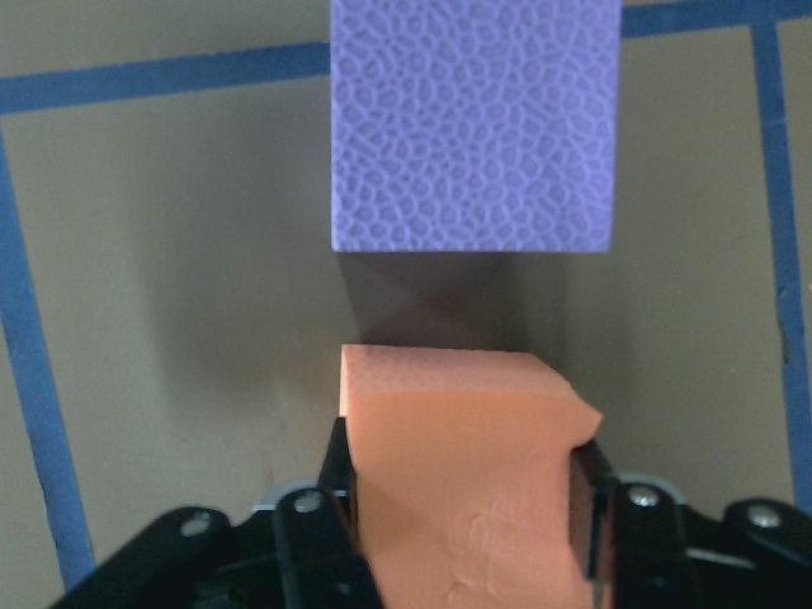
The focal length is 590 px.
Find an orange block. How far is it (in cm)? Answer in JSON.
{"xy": [463, 437], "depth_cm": 13.0}
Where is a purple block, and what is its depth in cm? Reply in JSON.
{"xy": [475, 108], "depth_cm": 12.0}
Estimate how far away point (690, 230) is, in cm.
19.5
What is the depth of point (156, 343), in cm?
17.4
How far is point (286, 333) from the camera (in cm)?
17.8
